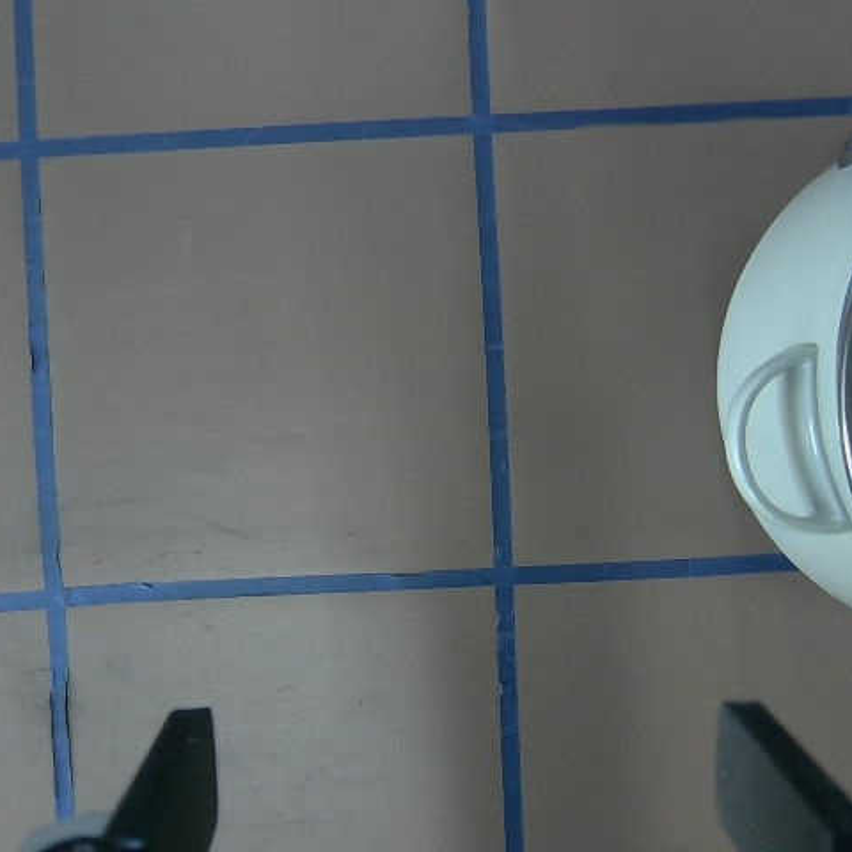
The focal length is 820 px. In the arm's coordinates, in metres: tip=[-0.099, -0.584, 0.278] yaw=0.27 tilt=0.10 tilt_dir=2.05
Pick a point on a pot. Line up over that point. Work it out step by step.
Pot: pixel (790, 435)
Going straight down, the gripper lands at: (430, 533)
Error right in the picture ≈ 0.139 m
Error up in the picture ≈ 0.053 m
Picture right, in the arm's axes = (cos(yaw), sin(yaw)) = (cos(0.27), sin(0.27)) = (0.964, 0.267)
Picture up, in the arm's axes = (-sin(yaw), cos(yaw)) = (-0.267, 0.964)
Move = error right × picture right + error up × picture up = 0.139 × (0.964, 0.267) + 0.053 × (-0.267, 0.964) = (0.120, 0.088) m
Goal = tip + move = (-0.099, -0.584) + (0.120, 0.088) = (0.021, -0.496) m
Length of the move = √(0.120² + 0.088²) = 0.149 m
Lined up already (within 0.02 m)? 0.149 ≥ 0.02, so no
